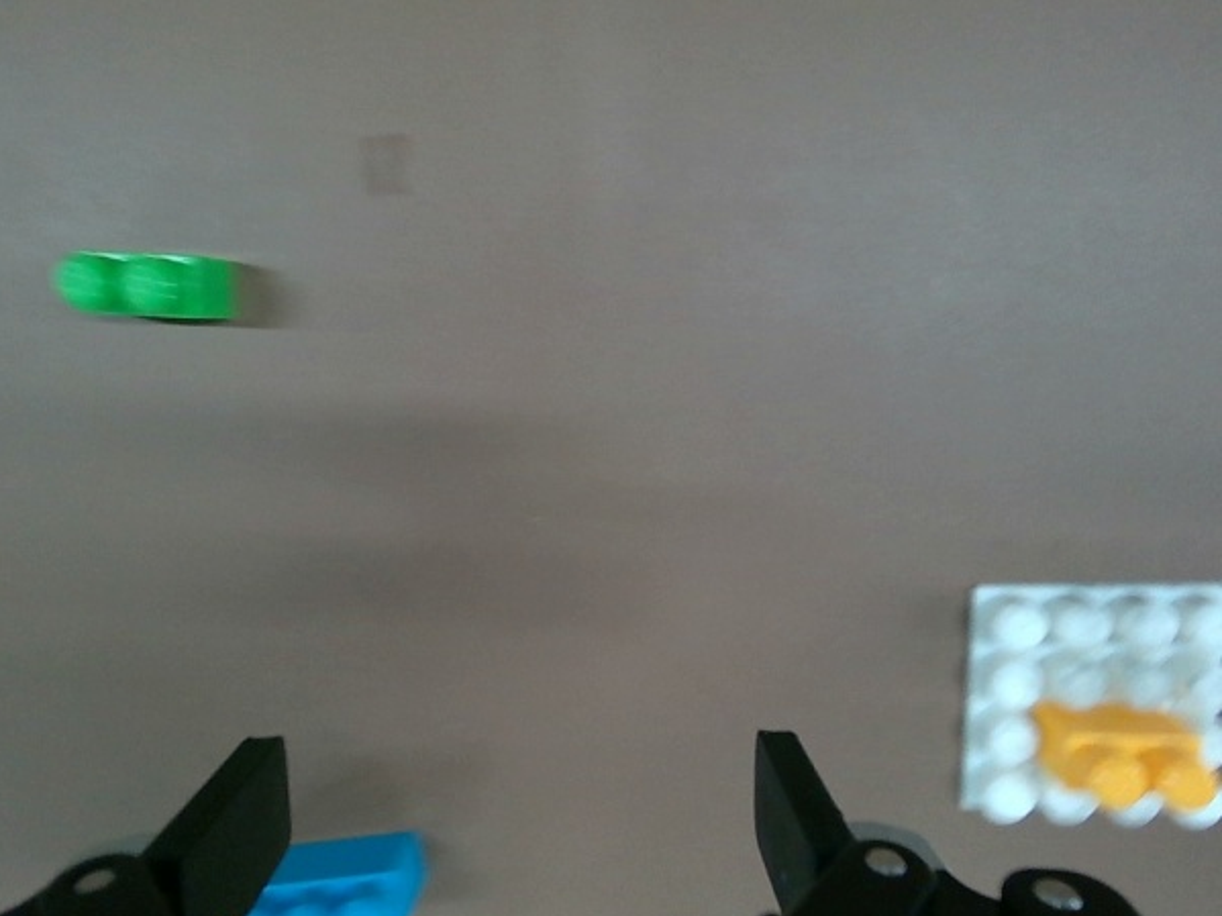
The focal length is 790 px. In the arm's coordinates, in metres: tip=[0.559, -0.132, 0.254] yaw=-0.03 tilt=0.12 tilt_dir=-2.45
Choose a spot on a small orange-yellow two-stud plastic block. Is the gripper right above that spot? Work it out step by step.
Small orange-yellow two-stud plastic block: at (1114, 751)
Spot straight below the gripper: (599, 484)
Gap right in the image ≈ 0.263 m
Gap up in the image ≈ -0.133 m
Image right, in the arm's axes = (cos(yaw), sin(yaw)) = (cos(-0.03), sin(-0.03)) = (1.000, -0.030)
Image up, in the arm's axes = (-sin(yaw), cos(yaw)) = (0.030, 1.000)
Move = gap right × image right + gap up × image up = 0.263 × (1.000, -0.030) + (-0.133) × (0.030, 1.000) = (0.259, -0.141) m
Goal = tip + move = (0.559, -0.132) + (0.259, -0.141) = (0.818, -0.273) m
Distance to move = √(0.259² + (-0.141)²) = 0.295 m
Lined up (within 0.02 m)? 0.295 ≥ 0.02, so no
